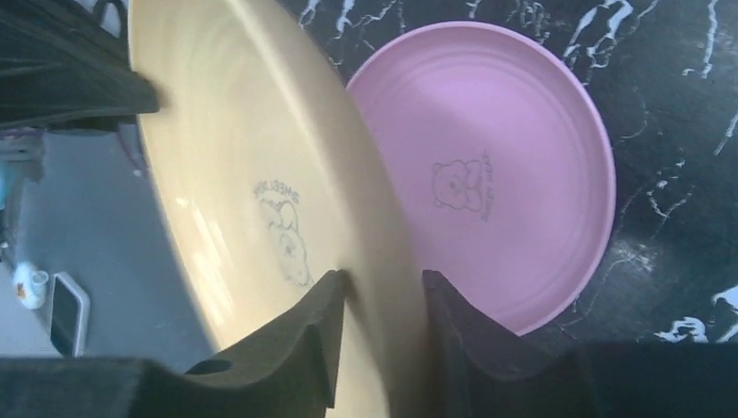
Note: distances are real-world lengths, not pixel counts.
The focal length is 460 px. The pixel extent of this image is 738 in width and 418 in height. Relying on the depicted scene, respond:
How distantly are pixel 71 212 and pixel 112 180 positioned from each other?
13.7 cm

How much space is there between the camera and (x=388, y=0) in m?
0.324

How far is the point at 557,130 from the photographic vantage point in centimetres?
25.4

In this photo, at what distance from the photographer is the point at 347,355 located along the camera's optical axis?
0.148 m

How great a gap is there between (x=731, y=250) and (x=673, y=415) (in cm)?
25.8

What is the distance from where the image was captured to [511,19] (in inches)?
10.87

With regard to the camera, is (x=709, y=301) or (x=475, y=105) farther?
(x=475, y=105)

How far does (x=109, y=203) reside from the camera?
1.969ft

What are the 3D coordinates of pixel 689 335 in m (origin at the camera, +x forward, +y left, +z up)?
(0.242, -0.176, -0.069)

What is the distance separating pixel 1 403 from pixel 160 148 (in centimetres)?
21.1

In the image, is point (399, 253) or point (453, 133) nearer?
point (399, 253)

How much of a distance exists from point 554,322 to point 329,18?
0.272 m

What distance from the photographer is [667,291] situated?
0.806 ft

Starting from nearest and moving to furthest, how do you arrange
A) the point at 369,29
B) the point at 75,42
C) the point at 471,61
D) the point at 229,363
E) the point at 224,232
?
the point at 229,363, the point at 75,42, the point at 224,232, the point at 471,61, the point at 369,29

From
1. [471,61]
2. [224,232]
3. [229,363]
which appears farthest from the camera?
[471,61]

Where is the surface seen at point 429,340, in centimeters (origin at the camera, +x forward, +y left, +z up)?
(10.6, -1.4, -3.0)

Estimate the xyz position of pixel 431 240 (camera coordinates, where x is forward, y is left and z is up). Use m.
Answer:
(0.321, -0.044, -0.022)

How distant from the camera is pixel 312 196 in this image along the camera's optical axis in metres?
0.154

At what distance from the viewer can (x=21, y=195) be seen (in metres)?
0.770

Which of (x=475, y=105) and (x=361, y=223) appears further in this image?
(x=475, y=105)

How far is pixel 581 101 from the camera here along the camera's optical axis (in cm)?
22.8

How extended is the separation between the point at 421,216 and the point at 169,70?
186 millimetres

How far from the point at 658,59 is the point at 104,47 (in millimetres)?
263
